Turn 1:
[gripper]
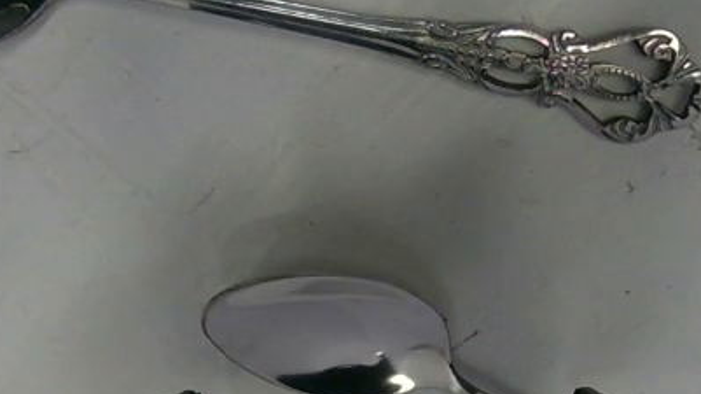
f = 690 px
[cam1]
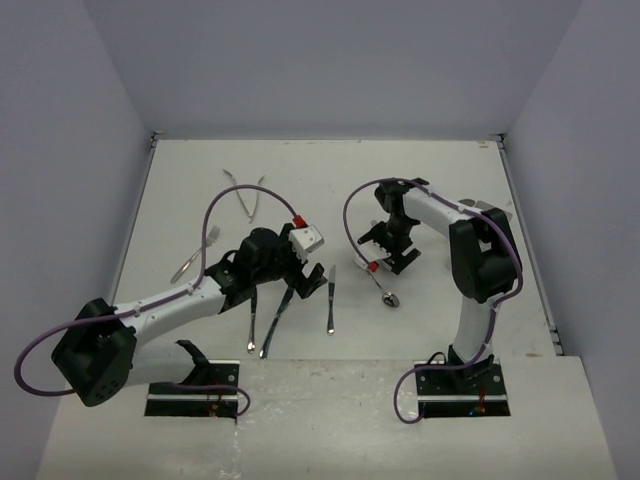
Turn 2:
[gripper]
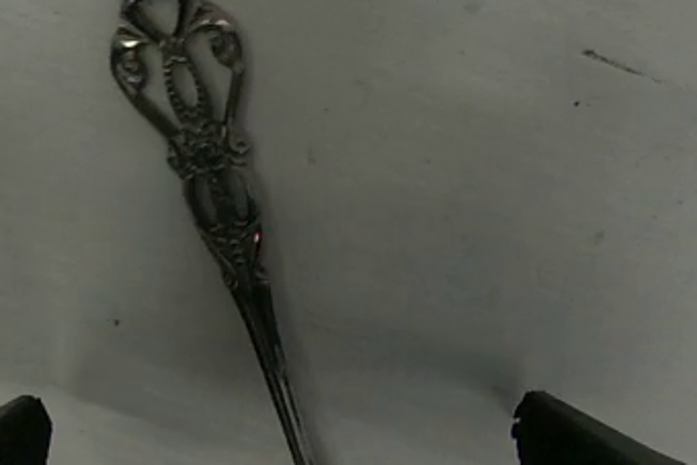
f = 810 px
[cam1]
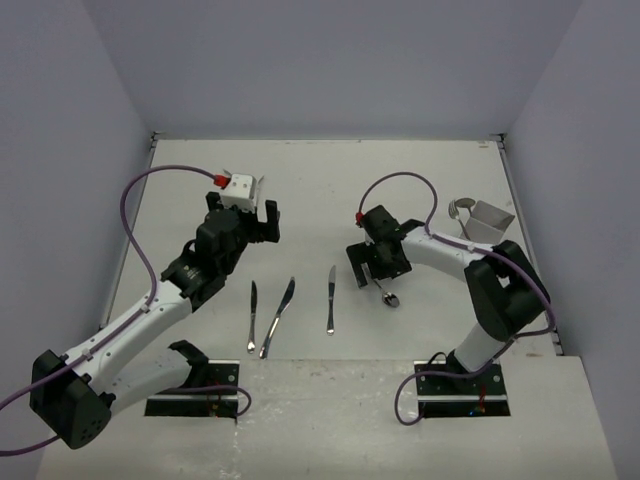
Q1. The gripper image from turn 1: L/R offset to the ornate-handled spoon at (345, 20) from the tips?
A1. Just about 0.3 inches to the left.

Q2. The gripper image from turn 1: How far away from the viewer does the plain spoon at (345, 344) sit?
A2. 5.4 inches, roughly.

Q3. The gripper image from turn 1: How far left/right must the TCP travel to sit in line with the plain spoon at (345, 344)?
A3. Roughly 0.3 inches to the left.

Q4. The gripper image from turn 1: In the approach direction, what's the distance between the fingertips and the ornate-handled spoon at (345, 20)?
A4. About 1.2 inches along the axis.

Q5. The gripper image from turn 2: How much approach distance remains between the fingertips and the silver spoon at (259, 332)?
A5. Approximately 0.2 inches.

